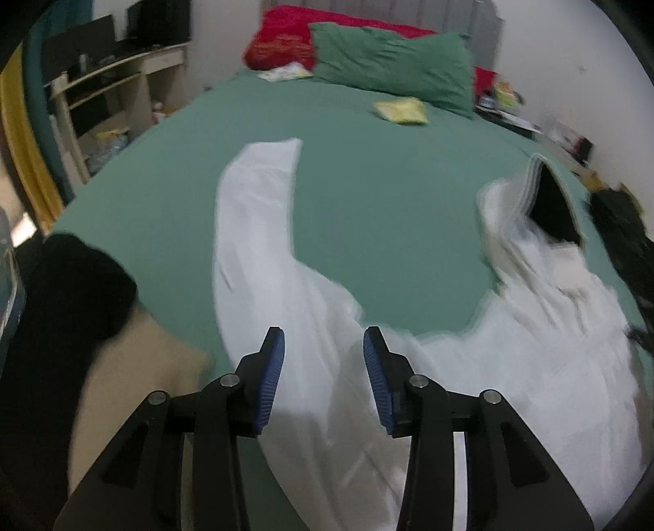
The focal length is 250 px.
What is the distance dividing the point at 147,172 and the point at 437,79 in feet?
2.92

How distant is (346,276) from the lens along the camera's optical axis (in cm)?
20.4

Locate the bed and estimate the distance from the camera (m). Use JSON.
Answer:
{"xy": [367, 184], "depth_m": 0.293}

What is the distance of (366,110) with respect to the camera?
51.1 cm

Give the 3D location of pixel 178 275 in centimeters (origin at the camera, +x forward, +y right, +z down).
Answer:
(19.0, -12.5, 0.8)

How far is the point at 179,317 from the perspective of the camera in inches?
6.56

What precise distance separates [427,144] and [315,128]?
0.21 m

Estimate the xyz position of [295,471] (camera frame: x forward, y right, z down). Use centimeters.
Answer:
(10.6, -1.6, 11.5)

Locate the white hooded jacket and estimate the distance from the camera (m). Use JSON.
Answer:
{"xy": [511, 367], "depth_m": 0.146}

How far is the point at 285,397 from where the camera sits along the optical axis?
132 millimetres

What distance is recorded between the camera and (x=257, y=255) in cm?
19.6

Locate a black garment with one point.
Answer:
(70, 286)

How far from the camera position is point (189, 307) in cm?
17.3

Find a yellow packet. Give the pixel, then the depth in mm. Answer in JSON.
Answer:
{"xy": [402, 110], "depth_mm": 474}

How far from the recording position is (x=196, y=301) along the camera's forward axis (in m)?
0.18

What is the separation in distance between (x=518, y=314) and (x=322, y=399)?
188mm

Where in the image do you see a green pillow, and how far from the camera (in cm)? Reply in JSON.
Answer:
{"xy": [393, 78], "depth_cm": 66.8}

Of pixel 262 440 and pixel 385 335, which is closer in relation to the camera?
pixel 262 440

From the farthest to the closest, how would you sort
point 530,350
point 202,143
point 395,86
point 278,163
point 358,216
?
1. point 395,86
2. point 202,143
3. point 278,163
4. point 358,216
5. point 530,350

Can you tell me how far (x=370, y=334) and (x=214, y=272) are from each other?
144 mm

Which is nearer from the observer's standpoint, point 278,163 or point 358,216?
point 358,216

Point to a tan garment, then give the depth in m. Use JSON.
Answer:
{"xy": [134, 393], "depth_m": 0.088}

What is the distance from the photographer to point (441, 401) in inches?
2.47
